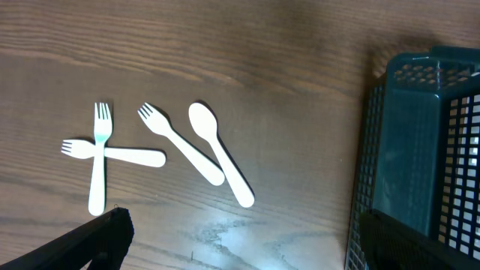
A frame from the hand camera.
[request] From the camera's view, which of the two is not the rightmost: the white spoon located at <202, 119> or the fork located at <102, 127>?
[reply] The fork.
[request] To move the white spoon located at <202, 119> onto the spot of the fork located at <102, 127> by the shortest path, which way does it go in the image, left or right?
[reply] Left.
